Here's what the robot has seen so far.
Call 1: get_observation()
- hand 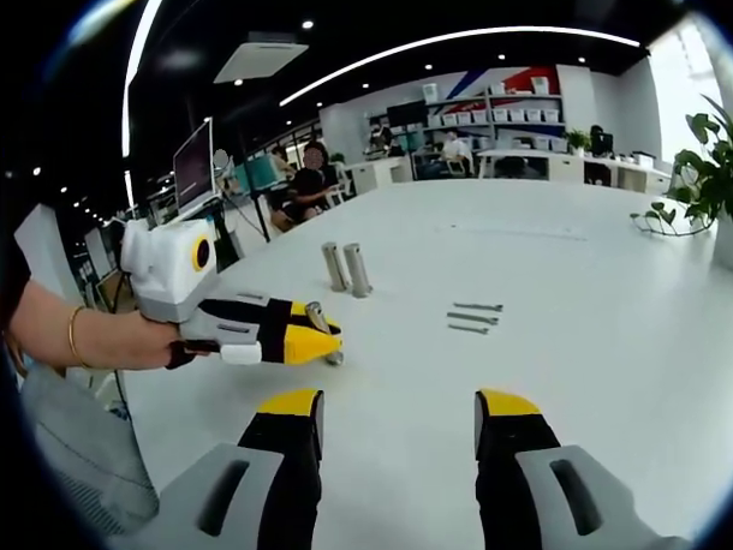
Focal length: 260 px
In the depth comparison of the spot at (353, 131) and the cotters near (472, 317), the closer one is the cotters near (472, 317).
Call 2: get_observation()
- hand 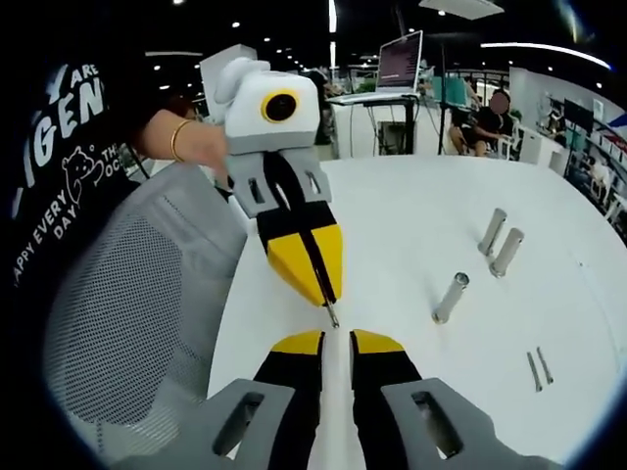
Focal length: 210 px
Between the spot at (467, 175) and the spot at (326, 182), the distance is 44.3 centimetres.
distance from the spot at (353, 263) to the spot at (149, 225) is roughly 27.3 centimetres
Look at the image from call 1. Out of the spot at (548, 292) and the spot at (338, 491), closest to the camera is the spot at (338, 491).
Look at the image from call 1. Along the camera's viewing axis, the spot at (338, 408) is 18.0 centimetres out.
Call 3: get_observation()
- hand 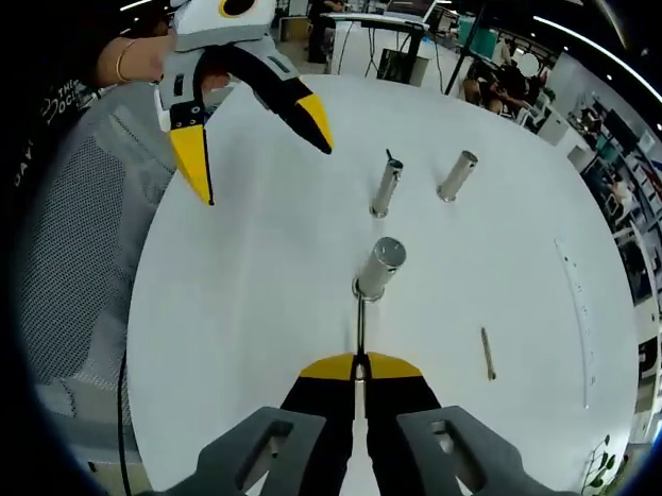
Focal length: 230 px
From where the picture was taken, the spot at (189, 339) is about 15.1 centimetres away.
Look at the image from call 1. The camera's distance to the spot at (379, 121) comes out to 487.3 centimetres.
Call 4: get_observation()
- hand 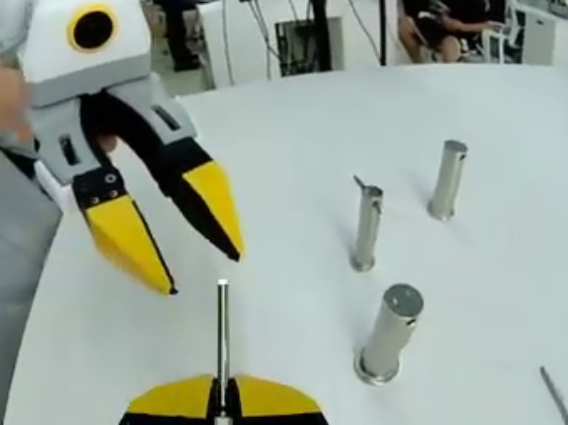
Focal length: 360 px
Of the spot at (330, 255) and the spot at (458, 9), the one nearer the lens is the spot at (330, 255).
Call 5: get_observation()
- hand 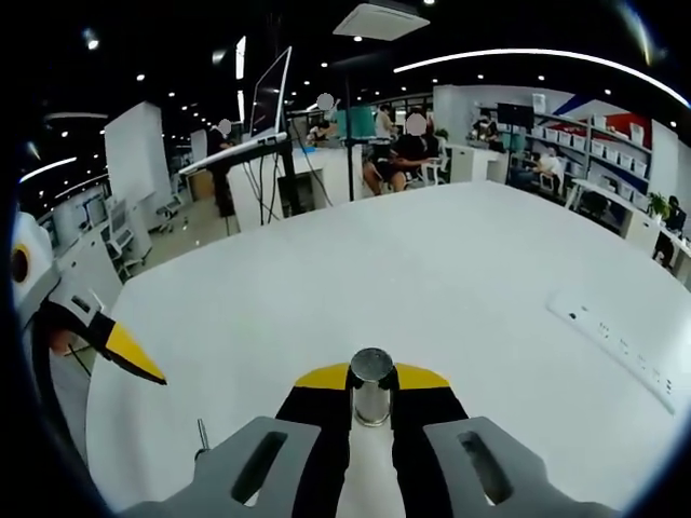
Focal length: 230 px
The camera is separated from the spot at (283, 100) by 41.1 centimetres.
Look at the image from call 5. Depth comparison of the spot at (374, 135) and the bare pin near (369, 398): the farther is the spot at (374, 135).
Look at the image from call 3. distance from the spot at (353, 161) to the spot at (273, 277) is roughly 16.5 centimetres
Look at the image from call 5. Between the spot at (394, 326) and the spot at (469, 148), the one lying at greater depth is the spot at (469, 148).
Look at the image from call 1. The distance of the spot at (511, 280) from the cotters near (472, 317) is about 8.7 centimetres.
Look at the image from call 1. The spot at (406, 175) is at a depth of 384.0 centimetres.
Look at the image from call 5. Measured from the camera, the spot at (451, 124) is 414.2 centimetres away.
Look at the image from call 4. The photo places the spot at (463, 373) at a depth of 18.0 centimetres.
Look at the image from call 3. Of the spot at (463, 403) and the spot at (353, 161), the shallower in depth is the spot at (463, 403).
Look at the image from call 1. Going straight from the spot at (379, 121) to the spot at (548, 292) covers 572.7 centimetres.
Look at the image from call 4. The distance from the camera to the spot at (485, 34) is 181.5 centimetres.
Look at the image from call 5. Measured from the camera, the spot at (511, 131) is 254.2 centimetres away.
